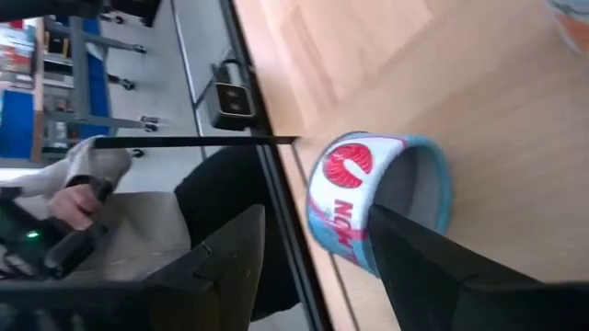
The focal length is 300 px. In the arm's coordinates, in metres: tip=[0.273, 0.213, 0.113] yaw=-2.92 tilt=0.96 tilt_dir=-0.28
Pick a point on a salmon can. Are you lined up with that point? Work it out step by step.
Salmon can: at (403, 164)
Going straight down, the gripper lands at: (343, 212)
Offset right in the image ≈ -0.001 m
Offset up in the image ≈ 0.020 m
Image right, in the arm's axes = (cos(yaw), sin(yaw)) = (cos(-2.92), sin(-2.92)) = (-0.976, -0.220)
Image up, in the arm's axes = (-sin(yaw), cos(yaw)) = (0.220, -0.976)
Move = offset right × image right + offset up × image up = -0.001 × (-0.976, -0.220) + 0.020 × (0.220, -0.976) = (0.005, -0.019) m
Target = tip + move = (0.273, 0.213) + (0.005, -0.019) = (0.278, 0.194) m
Length of the move = √(0.005² + (-0.019)²) = 0.01965 m
Lined up (within 0.02 m)? 0.01965 < 0.02, so yes
